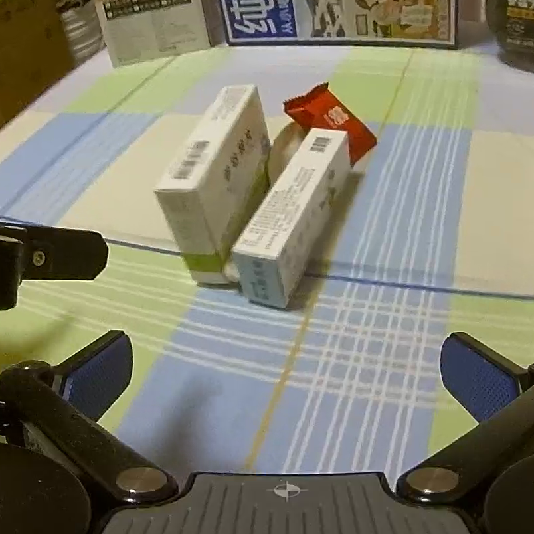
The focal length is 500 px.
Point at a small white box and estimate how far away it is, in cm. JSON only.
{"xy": [271, 254], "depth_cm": 24.7}
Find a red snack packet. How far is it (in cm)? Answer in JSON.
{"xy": [319, 107], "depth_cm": 35.6}
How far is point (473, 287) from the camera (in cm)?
26.0
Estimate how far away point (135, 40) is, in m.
0.562
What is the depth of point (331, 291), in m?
0.273
